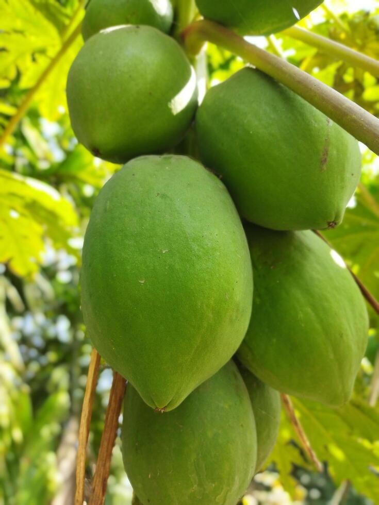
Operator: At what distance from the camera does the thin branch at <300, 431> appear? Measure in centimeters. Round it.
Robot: The estimated depth of the thin branch at <300, 431> from the camera is 77 centimeters.
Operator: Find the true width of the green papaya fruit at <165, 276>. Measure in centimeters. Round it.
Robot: The true width of the green papaya fruit at <165, 276> is 11 centimeters.
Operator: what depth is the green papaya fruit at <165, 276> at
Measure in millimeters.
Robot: The camera sees the green papaya fruit at <165, 276> at a depth of 562 millimeters.
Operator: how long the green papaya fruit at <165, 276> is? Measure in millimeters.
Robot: The span of the green papaya fruit at <165, 276> along its longest direction is 167 millimeters.
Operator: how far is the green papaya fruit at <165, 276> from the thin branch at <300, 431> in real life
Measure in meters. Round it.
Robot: The real-world distance between the thin branch at <300, 431> and the green papaya fruit at <165, 276> is approximately 0.27 meters.
